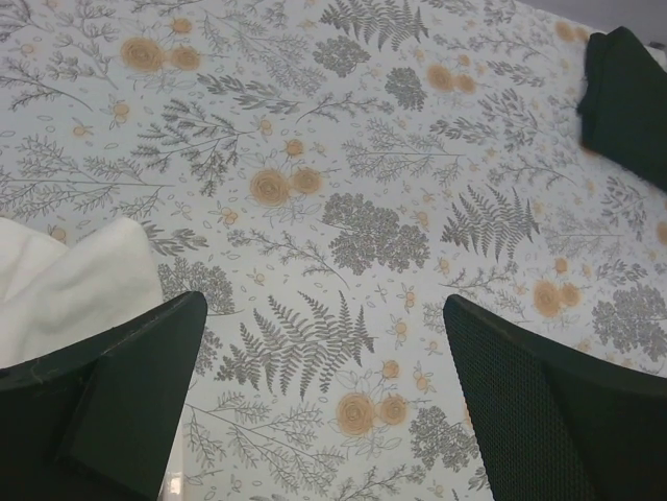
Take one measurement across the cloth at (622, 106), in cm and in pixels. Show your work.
Physical size ≈ 21.6 cm
Edges: (622, 27), (622, 165)
Apparent size = 165 − 27 = 138 px
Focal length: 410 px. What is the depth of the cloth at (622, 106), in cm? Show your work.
Distance from the camera = focal length × physical size ÷ apparent size = 410 × 21.6 ÷ 138 = 64.2 cm
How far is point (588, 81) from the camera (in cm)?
63.6
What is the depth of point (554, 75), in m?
0.615
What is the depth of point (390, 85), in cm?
50.0
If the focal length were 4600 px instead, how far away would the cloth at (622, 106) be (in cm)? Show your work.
Distance from the camera = focal length × physical size ÷ apparent size = 4600 × 21.6 ÷ 138 = 720.0 cm
